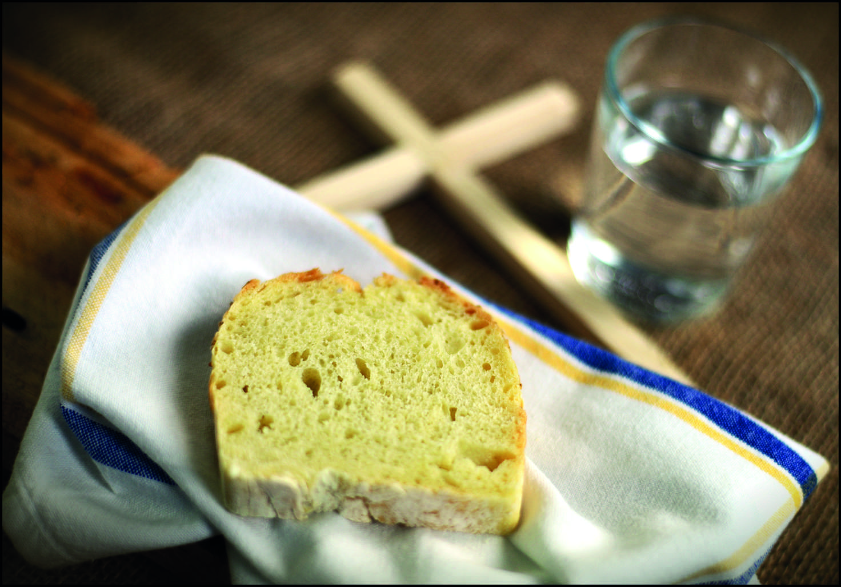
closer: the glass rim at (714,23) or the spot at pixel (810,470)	the spot at pixel (810,470)
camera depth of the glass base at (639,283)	40.4 cm
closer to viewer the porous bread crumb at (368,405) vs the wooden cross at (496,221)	the porous bread crumb
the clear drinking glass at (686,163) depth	39.1 cm
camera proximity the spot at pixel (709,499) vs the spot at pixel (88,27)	the spot at pixel (709,499)
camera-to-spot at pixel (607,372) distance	33.5 cm
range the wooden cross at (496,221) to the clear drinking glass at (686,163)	7.8 cm
